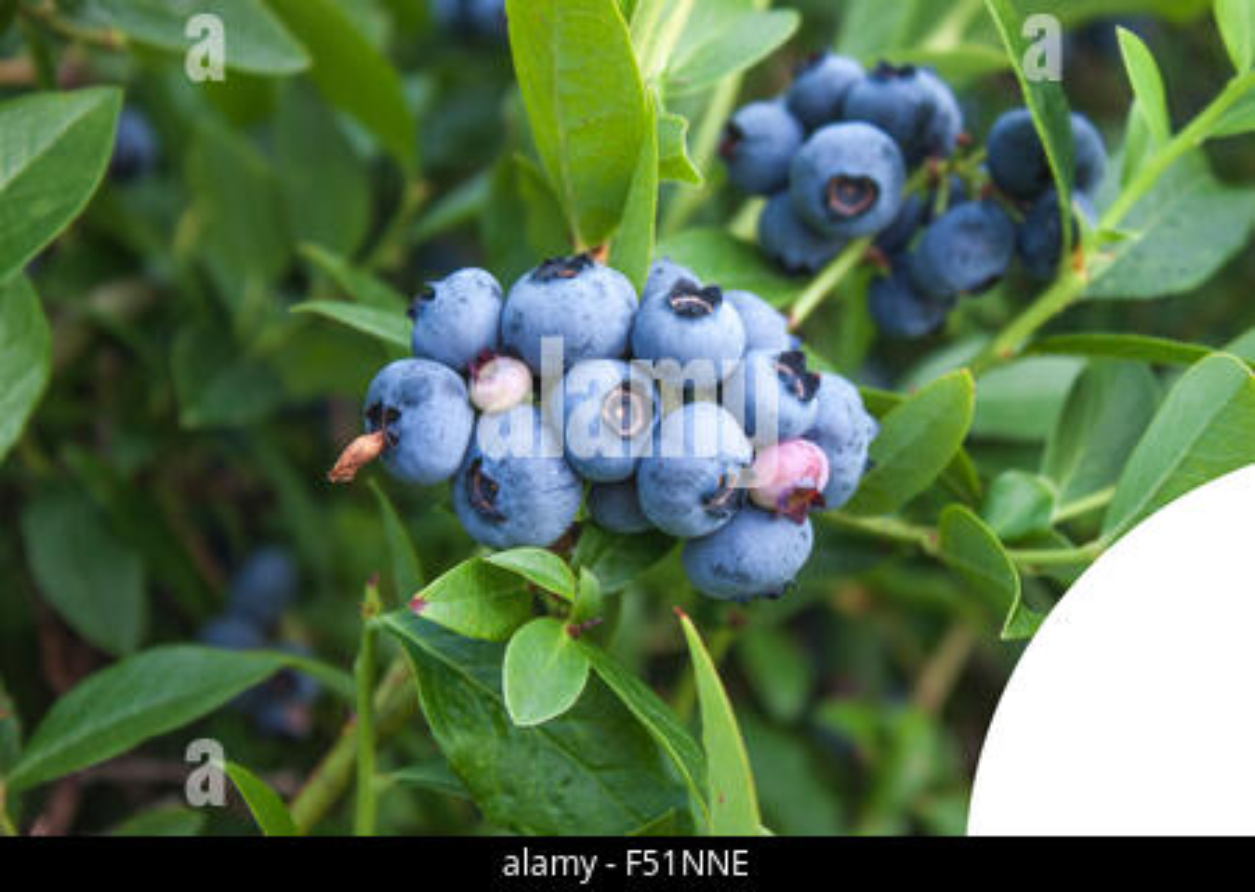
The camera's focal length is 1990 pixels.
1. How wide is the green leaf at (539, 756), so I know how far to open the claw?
Side to side, the width of the green leaf at (539, 756) is about 2.2 cm.
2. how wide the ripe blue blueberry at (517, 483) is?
The ripe blue blueberry at (517, 483) has a width of 1.5 cm.
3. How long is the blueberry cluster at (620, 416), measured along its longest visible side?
The object referred to as the blueberry cluster at (620, 416) is roughly 5.7 cm long.
